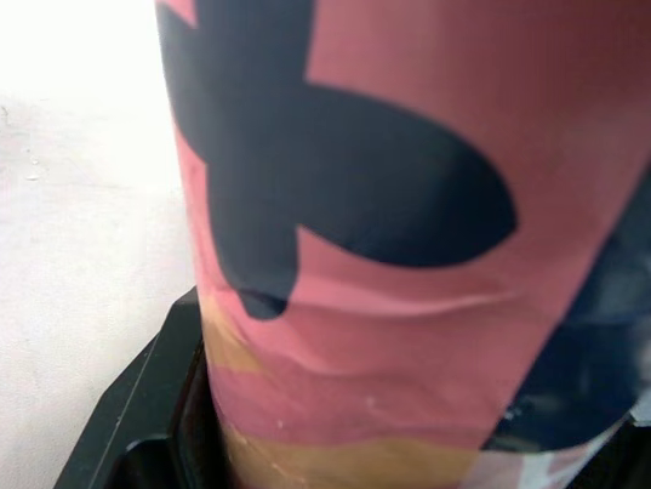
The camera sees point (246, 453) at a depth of 6.3 centimetres.
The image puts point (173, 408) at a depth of 6.2 centimetres.
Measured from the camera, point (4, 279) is 10.8 centimetres away.
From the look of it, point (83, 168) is 14.0 centimetres from the camera.
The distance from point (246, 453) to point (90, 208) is 9.1 centimetres.
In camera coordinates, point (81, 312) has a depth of 10.4 centimetres.
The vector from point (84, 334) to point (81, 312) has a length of 0.6 centimetres.
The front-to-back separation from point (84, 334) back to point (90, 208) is 2.8 centimetres.
